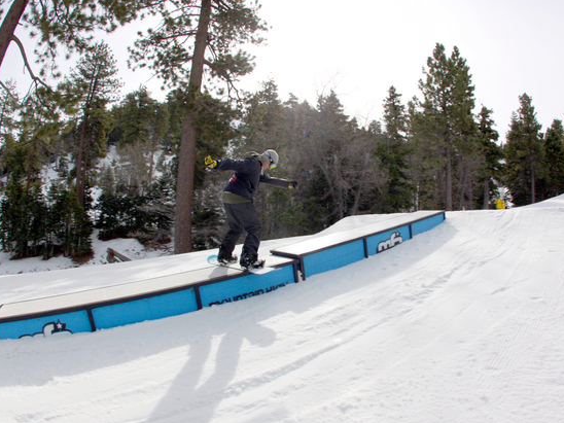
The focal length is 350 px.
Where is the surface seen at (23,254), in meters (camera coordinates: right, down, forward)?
(-18.41, 3.10, 25.87)

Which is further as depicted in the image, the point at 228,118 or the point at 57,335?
the point at 228,118

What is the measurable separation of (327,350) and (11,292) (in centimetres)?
499

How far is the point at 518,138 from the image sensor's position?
36453 millimetres

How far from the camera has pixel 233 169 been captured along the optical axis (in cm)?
441

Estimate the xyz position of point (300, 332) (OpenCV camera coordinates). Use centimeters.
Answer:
(18, 120, 339)

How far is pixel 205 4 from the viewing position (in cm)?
1329

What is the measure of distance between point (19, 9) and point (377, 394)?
11.7 metres

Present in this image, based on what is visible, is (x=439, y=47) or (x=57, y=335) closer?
(x=57, y=335)

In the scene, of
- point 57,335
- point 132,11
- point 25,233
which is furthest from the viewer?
point 25,233

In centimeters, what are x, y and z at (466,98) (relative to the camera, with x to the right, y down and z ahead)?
(1430, -875, 2599)

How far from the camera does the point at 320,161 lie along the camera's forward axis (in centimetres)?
2044

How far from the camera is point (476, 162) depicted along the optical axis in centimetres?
2803

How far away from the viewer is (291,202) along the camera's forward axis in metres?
19.9

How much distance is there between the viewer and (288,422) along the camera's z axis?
217 cm

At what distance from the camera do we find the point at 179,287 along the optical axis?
3985 millimetres

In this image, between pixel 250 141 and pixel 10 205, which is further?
pixel 10 205

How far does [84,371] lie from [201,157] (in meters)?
13.4

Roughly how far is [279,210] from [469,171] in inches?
781

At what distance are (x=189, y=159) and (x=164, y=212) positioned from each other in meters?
9.05

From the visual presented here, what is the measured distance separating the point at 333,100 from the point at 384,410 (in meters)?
20.7

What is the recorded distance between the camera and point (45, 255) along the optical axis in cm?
2536

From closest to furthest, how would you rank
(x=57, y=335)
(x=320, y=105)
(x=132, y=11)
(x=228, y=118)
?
(x=57, y=335), (x=132, y=11), (x=228, y=118), (x=320, y=105)
